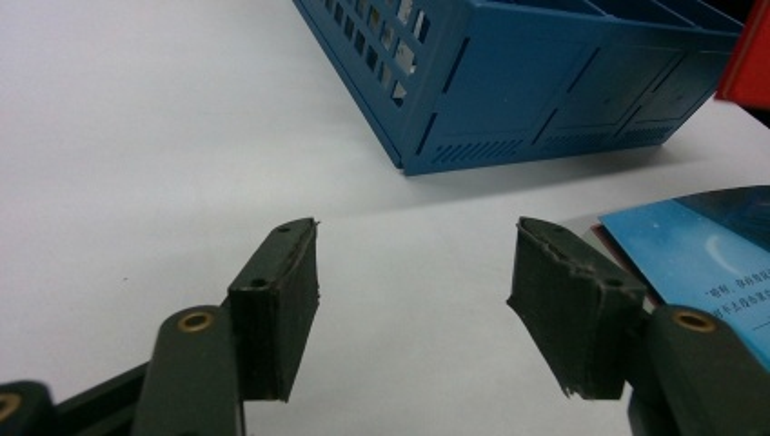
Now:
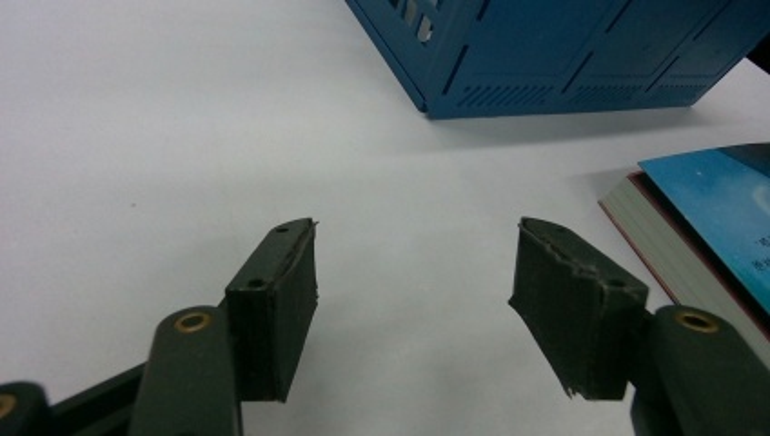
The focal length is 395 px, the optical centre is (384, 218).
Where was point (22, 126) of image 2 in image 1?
[25, 205]
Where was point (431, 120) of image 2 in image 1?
[407, 177]
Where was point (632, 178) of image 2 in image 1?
[595, 230]
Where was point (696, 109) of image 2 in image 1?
[666, 147]
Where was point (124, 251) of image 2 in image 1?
[116, 324]
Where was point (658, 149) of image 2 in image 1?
[627, 192]
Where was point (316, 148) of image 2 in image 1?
[297, 211]
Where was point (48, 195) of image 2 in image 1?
[47, 272]
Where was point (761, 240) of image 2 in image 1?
[712, 291]
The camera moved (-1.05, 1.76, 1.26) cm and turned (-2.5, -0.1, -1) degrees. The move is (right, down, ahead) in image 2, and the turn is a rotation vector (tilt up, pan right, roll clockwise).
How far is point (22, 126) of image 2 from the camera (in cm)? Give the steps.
Same point in image 1: (25, 205)
Lens distortion: small
Without the rotation = (25, 205) rotated by (2.5, 0.1, 1) degrees = (26, 181)
Shift in y = 181 - 126 = 55 px
Pixels from centre = 181 - 218 = -37 px
Depth = (focal length * move down - pixels from centre * move ahead) / shift = (395 * 1.76 - (-37) * 1.26) / 55 = (695.2 - (-46.62)) / 55 = 741.82 / 55 = 13.5 cm
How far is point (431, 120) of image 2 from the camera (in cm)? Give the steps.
Same point in image 1: (407, 177)
Lens distortion: small
Without the rotation = (407, 177) rotated by (2.5, 0.1, 1) degrees = (409, 160)
Shift in y = 160 - 120 = 40 px
Pixels from centre = 160 - 218 = -58 px
Depth = (focal length * move down - pixels from centre * move ahead) / shift = (395 * 1.76 - (-58) * 1.26) / 40 = (695.2 - (-73.08)) / 40 = 768.28 / 40 = 19.2 cm
